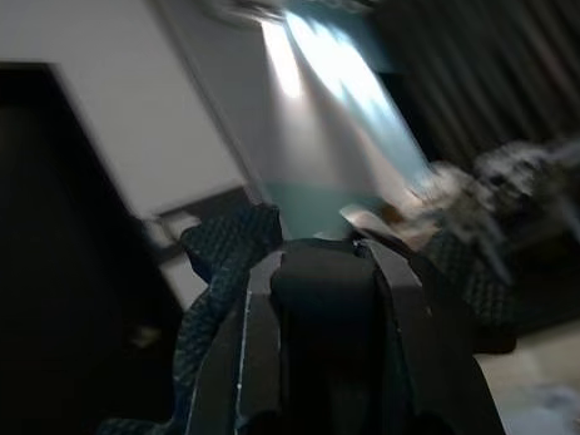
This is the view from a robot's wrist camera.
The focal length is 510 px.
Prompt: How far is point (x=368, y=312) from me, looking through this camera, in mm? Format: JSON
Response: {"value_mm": 79}

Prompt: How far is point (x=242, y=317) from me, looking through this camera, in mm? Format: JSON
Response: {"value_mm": 81}

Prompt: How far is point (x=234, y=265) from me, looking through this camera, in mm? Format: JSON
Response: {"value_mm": 111}

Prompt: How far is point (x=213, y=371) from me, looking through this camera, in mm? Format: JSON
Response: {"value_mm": 71}

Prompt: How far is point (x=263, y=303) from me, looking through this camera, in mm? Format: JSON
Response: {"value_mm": 79}

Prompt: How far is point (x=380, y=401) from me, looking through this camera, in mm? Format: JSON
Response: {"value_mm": 75}

